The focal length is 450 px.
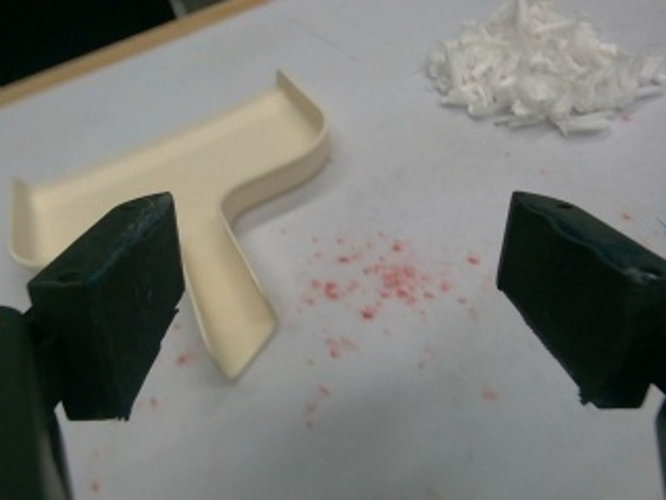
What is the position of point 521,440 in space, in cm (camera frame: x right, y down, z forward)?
(6.0, 6.0, 14.4)

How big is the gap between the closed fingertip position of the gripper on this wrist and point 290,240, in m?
0.108

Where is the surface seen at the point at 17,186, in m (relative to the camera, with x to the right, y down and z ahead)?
(-0.183, -0.037, 0.255)

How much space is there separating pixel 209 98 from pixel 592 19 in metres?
0.265

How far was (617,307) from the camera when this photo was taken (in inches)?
3.02

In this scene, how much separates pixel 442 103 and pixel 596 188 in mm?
100

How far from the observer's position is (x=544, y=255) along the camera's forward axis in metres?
0.095

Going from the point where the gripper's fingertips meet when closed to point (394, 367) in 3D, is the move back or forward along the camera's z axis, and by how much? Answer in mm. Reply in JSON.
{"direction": "forward", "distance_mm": 58}

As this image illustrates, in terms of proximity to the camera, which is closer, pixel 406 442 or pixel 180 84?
pixel 406 442

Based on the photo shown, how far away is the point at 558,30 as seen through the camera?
27.6cm

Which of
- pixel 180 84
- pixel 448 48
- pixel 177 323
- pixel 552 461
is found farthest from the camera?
pixel 180 84

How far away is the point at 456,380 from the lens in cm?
15.9

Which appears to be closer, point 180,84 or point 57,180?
point 57,180

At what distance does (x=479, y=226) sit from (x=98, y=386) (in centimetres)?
17.0

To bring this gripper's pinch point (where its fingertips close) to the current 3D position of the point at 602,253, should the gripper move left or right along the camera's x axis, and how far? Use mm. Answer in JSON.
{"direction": "right", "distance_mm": 46}

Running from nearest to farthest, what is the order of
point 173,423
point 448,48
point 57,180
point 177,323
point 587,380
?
point 587,380
point 173,423
point 177,323
point 57,180
point 448,48

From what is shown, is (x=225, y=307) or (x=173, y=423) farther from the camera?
(x=225, y=307)

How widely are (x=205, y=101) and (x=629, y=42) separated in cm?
27.5

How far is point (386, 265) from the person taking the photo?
196 mm

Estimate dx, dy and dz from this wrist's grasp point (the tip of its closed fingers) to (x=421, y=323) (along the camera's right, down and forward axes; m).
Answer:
(0.033, 0.033, 0.068)

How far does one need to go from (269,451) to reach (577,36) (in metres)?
0.282

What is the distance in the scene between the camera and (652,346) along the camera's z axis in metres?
0.076

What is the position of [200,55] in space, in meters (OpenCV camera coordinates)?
(-0.106, -0.156, 0.357)

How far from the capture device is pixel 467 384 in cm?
15.8

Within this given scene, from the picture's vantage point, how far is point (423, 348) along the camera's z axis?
0.169 metres

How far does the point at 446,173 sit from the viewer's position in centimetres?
22.9

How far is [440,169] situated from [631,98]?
0.377 feet
